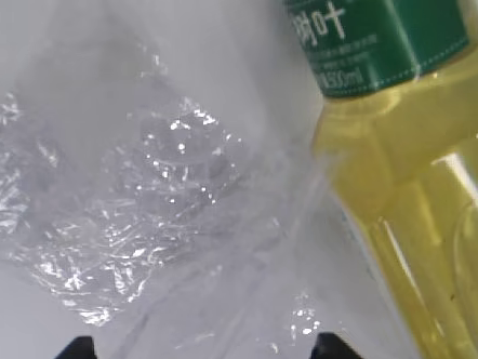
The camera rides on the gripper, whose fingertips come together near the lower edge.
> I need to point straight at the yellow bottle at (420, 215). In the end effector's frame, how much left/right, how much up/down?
55 millimeters to the right; 24 millimeters up.
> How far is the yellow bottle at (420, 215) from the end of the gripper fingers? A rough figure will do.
~63 millimeters.
